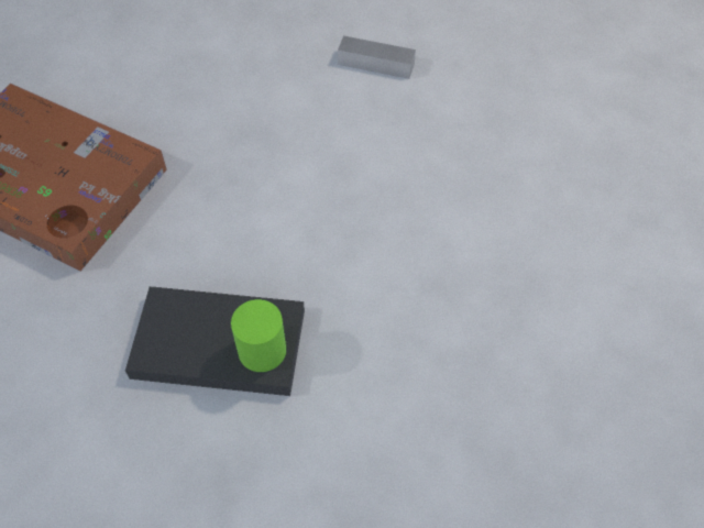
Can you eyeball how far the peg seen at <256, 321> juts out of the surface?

4.0 cm

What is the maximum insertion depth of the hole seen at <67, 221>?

1.4 cm

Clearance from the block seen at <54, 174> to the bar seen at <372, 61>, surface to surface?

18.1 cm

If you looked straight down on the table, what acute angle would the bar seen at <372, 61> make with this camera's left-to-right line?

16 degrees

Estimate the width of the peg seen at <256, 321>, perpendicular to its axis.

3.2 cm

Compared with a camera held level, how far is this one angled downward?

57 degrees

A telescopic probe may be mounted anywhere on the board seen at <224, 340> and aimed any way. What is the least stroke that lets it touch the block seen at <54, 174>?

5.9 cm

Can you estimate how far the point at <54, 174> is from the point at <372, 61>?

28.0 cm

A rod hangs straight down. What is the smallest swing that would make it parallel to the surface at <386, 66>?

0 degrees

